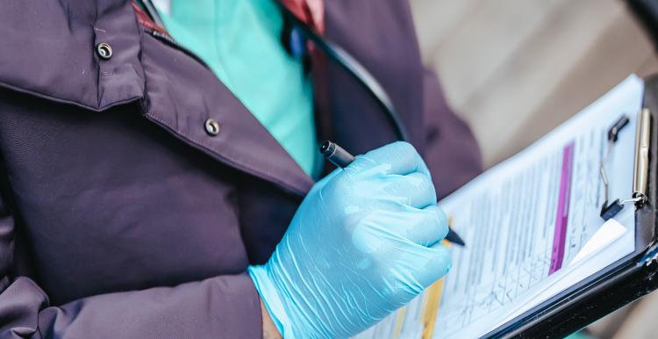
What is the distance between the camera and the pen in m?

That's 0.679 m.

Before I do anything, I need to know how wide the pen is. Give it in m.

Somewhere near 0.011 m.

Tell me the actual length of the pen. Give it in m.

Around 0.132 m, longest side.

